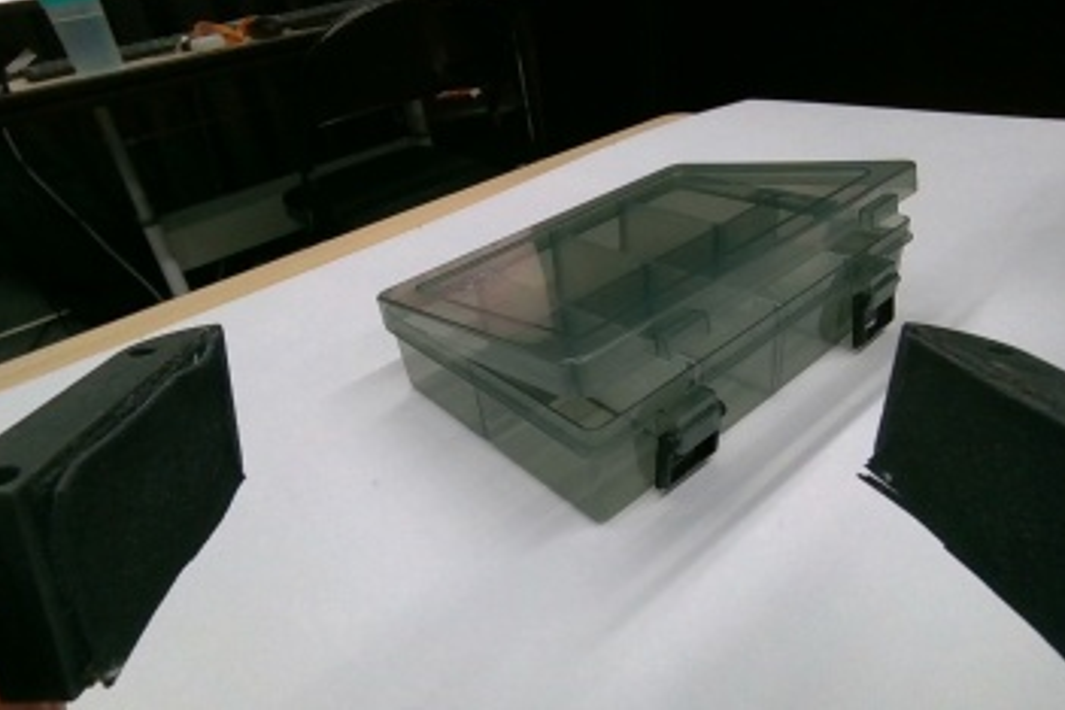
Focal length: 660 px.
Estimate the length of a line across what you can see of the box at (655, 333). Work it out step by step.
Physical size ≈ 20.9 cm
Edges: (459, 420), (909, 221)
Size in the image = √((909 − 459)² + (420 − 221)²) = 492 px
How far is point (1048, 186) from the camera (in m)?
0.39
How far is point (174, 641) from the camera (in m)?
0.20
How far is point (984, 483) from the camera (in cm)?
6.5
